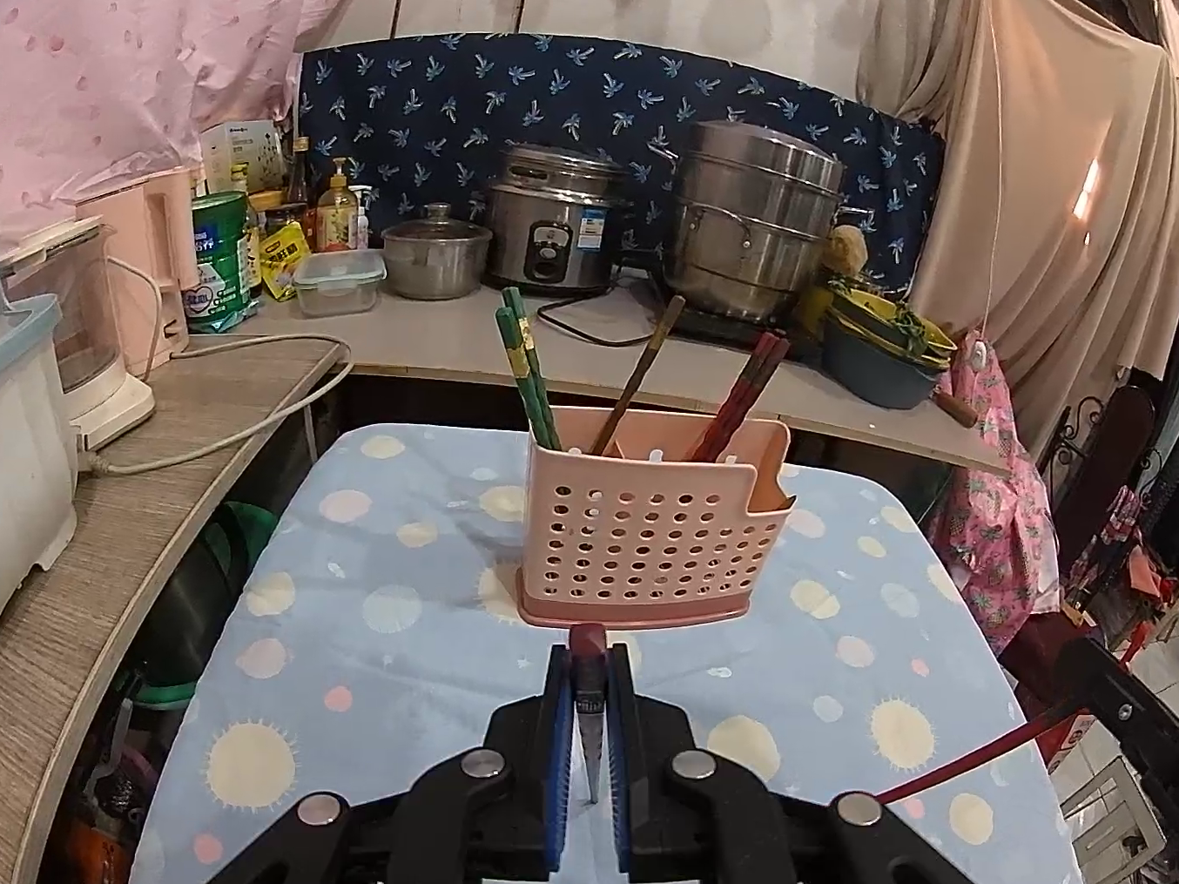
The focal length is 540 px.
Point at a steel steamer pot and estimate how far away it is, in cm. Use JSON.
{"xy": [754, 192], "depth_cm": 66.7}
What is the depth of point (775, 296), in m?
0.786
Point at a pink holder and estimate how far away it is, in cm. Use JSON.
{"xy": [638, 538], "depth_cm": 34.4}
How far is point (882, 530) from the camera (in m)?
0.547
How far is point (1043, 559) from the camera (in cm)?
82.8
